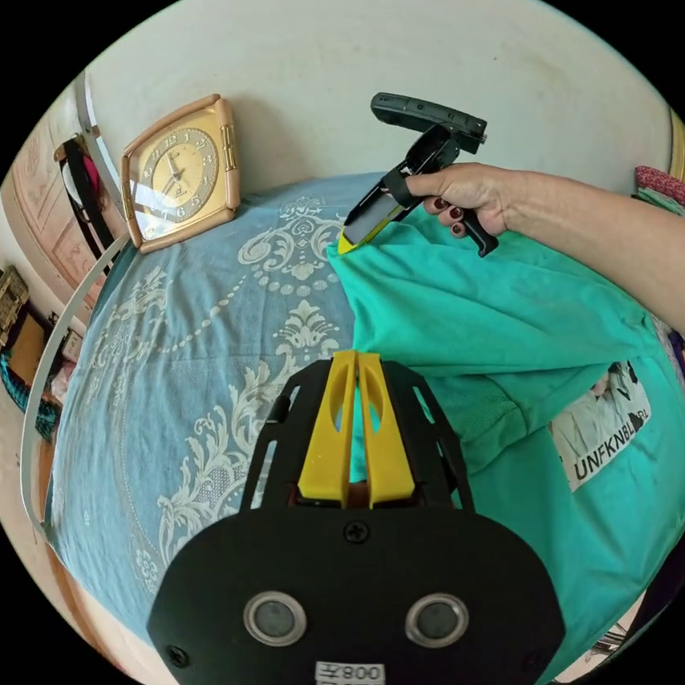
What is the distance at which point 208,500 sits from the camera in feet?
0.62

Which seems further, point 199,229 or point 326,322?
point 199,229

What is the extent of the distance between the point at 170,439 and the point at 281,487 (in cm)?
28.5

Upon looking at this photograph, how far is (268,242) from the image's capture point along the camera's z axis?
444mm

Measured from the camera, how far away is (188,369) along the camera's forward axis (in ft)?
0.95

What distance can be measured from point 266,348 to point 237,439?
12.1cm

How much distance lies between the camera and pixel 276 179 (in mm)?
642

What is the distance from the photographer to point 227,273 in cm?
40.6

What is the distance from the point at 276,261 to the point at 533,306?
1.428 ft

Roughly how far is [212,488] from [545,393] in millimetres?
386

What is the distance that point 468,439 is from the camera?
17.0cm

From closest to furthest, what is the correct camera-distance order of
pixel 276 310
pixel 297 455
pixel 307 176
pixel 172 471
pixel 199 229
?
pixel 297 455
pixel 172 471
pixel 276 310
pixel 199 229
pixel 307 176

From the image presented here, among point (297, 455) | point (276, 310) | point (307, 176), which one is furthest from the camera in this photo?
point (307, 176)

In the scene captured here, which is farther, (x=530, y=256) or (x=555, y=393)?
(x=530, y=256)

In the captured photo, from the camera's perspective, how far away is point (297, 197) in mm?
566

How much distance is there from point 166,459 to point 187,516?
0.266 feet

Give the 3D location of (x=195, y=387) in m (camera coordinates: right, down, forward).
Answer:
(-0.205, 0.058, 0.272)

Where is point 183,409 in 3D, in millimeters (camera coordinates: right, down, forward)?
(-218, 85, 255)

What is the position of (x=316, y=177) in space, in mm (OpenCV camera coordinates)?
(-94, -555, 650)

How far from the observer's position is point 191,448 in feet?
0.73

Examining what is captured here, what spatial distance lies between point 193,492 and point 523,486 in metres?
0.36

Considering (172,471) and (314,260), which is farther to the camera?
(314,260)

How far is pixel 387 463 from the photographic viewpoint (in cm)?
6.6
